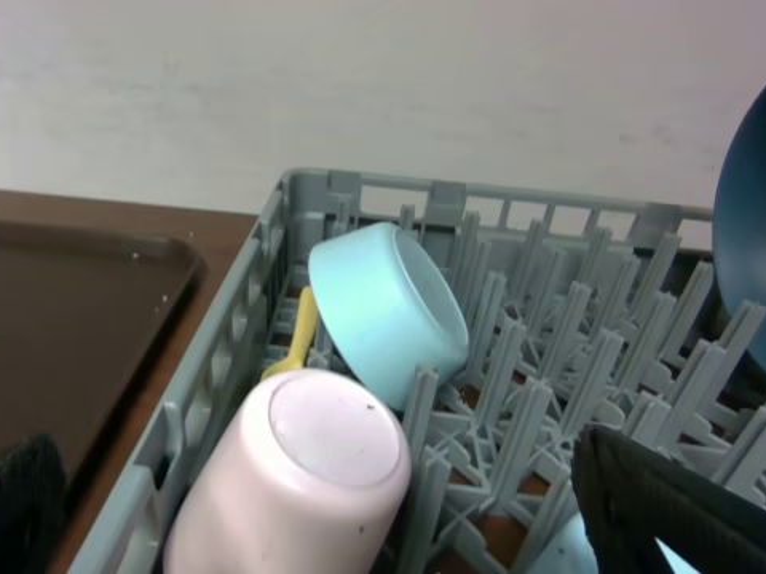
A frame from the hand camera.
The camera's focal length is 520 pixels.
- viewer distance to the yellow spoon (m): 0.337
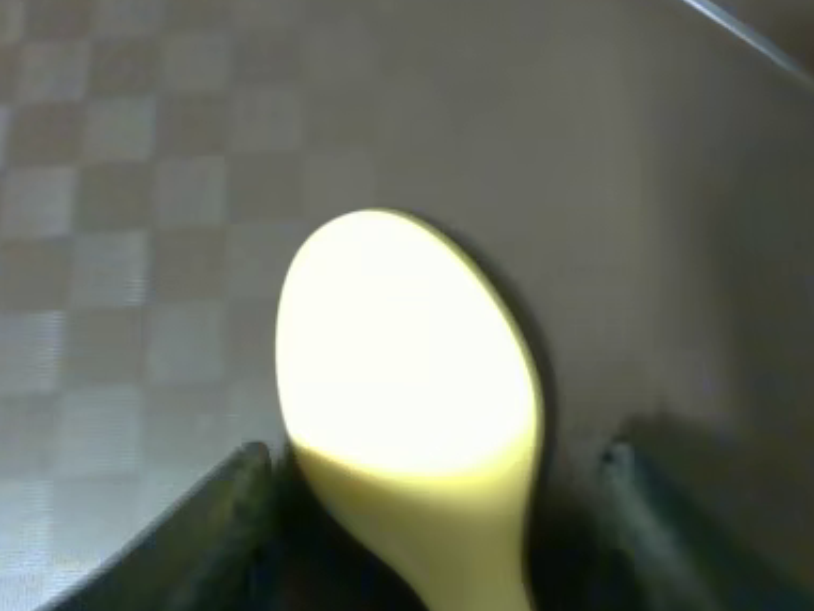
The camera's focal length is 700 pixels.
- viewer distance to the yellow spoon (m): 0.099
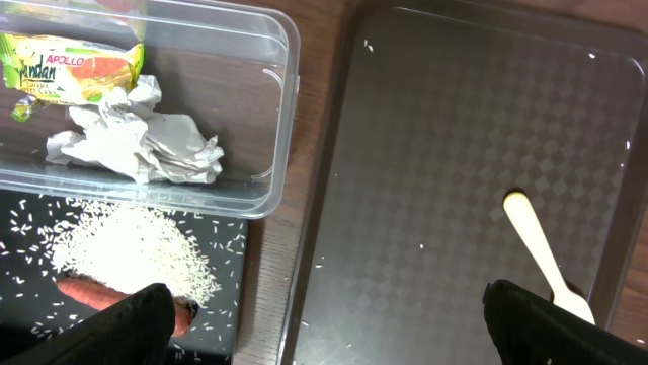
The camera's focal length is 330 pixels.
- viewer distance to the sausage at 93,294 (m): 0.308
